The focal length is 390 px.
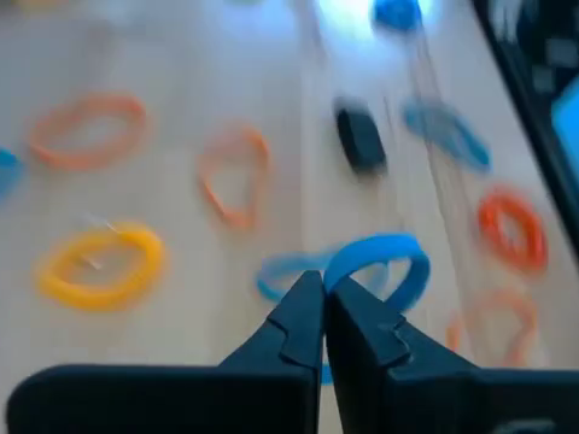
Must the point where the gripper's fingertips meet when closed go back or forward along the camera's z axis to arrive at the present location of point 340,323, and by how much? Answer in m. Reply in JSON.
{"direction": "back", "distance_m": 0.028}

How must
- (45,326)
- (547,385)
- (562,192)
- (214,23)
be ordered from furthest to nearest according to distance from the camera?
(214,23)
(562,192)
(45,326)
(547,385)

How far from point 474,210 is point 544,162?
9.3 centimetres

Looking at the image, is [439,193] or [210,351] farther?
[439,193]

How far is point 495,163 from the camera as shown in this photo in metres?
0.298

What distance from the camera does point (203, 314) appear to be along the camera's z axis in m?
0.199

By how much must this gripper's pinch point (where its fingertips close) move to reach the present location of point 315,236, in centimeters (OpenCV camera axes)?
(0.7, -0.8, 12.6)

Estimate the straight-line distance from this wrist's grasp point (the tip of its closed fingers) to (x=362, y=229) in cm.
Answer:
14.0

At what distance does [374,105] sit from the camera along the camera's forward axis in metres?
0.307

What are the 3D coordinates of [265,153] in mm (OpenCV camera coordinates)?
(-16, -42, 262)

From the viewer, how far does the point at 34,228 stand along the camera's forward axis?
0.207m

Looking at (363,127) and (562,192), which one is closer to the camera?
(363,127)

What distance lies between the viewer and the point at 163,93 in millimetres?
274

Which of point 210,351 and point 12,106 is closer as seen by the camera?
point 210,351

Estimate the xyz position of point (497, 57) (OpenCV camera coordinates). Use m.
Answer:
(0.200, -0.154, 0.376)

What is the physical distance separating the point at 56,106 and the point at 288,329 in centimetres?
25.4

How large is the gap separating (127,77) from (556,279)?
32.1 centimetres

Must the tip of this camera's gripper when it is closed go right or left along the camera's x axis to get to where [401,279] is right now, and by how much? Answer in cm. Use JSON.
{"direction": "right", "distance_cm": 5.7}

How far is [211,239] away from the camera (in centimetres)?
22.2

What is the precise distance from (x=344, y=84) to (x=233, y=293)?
19.5cm

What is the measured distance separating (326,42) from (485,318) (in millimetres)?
252

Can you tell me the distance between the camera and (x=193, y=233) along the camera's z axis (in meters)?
0.222

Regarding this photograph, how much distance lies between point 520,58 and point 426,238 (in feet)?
0.830

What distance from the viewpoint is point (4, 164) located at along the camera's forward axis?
0.223 meters

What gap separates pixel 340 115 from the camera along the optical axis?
0.919 ft

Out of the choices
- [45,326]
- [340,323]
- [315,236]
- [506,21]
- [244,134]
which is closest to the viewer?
[340,323]

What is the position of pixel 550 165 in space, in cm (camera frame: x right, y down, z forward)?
(20.4, -4.0, 30.5)
